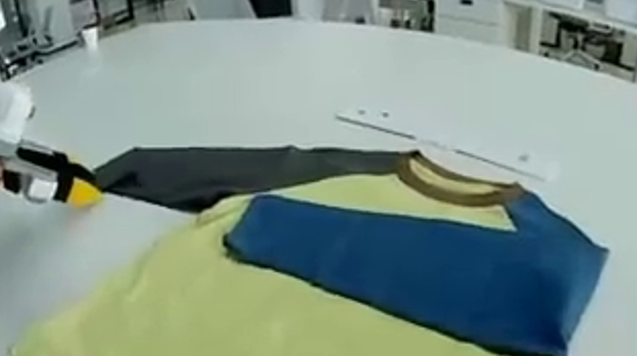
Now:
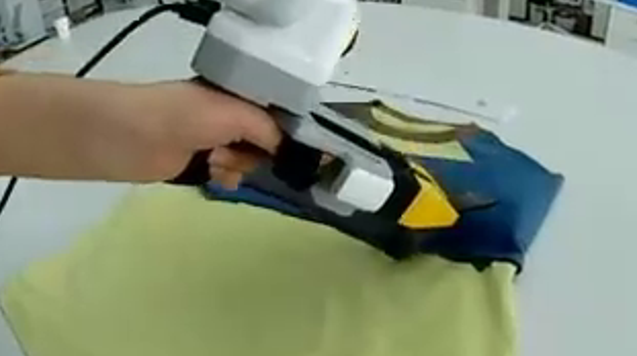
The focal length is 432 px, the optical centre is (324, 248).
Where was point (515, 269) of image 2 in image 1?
out of view
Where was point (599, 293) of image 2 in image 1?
out of view
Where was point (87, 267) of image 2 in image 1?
[103, 328]
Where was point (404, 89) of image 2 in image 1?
[445, 138]
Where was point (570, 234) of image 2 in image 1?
[613, 319]
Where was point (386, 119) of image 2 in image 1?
[425, 175]
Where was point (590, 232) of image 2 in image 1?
[633, 315]
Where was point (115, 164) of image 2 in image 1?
moved
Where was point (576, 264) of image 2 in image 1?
[617, 355]
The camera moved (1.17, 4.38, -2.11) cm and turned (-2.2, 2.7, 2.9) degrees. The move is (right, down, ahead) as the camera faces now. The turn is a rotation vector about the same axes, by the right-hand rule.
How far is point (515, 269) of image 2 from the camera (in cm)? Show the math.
In image 1: out of view, so can't triangulate
Depth ≈ 27.6 cm
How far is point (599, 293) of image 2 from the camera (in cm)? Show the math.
In image 1: out of view, so can't triangulate
Depth ≈ 26.0 cm
